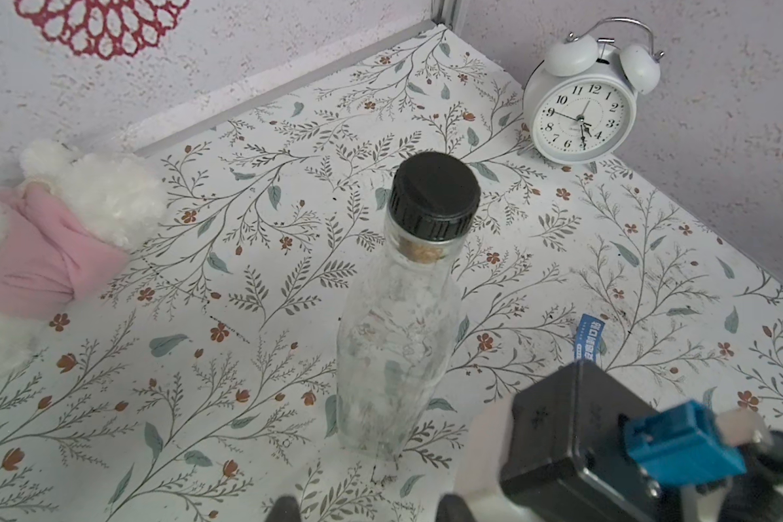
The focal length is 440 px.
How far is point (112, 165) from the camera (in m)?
0.353
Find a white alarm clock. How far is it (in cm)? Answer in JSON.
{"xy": [591, 78], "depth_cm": 43.0}
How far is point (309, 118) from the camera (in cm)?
53.4
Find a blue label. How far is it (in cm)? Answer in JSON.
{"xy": [591, 326], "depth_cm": 41.3}
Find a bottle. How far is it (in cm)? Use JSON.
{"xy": [399, 320], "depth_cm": 19.0}
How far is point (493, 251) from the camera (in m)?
0.452
